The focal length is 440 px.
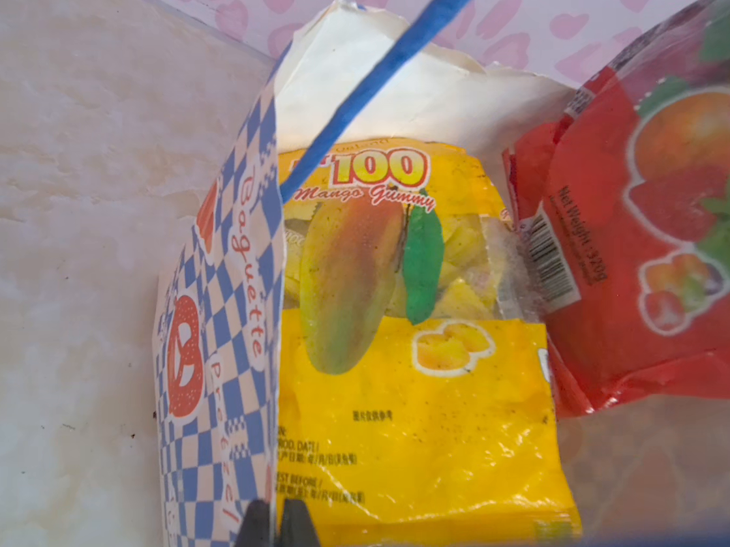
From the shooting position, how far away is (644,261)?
0.173m

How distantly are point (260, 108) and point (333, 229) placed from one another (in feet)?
0.254

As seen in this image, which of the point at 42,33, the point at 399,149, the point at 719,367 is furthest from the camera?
the point at 42,33

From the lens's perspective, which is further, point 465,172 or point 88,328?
point 88,328

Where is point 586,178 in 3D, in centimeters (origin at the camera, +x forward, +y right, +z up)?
(19.1, 8.2, 3.4)

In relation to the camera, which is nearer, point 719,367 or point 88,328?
point 719,367

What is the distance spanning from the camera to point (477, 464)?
0.167 metres

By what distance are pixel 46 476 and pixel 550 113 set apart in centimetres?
35.5

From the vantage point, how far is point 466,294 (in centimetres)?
18.8

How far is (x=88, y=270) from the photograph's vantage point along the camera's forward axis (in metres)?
0.313

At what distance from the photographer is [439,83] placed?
0.208m

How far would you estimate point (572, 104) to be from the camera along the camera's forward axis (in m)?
0.212

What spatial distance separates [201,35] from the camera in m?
0.479

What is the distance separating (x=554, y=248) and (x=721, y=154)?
0.186 feet

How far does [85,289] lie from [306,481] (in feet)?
0.845

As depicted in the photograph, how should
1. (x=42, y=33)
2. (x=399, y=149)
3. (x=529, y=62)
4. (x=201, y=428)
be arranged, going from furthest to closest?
(x=529, y=62)
(x=42, y=33)
(x=399, y=149)
(x=201, y=428)

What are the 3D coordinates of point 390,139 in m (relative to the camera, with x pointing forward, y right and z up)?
(0.215, 0.010, 0.059)

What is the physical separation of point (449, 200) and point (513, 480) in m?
0.106

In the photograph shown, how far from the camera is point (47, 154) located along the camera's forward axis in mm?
325

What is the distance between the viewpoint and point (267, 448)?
0.094 m

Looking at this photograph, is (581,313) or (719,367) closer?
(719,367)

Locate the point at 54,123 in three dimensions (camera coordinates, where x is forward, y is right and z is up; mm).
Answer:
(339, -274, 125)

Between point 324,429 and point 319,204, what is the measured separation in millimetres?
87
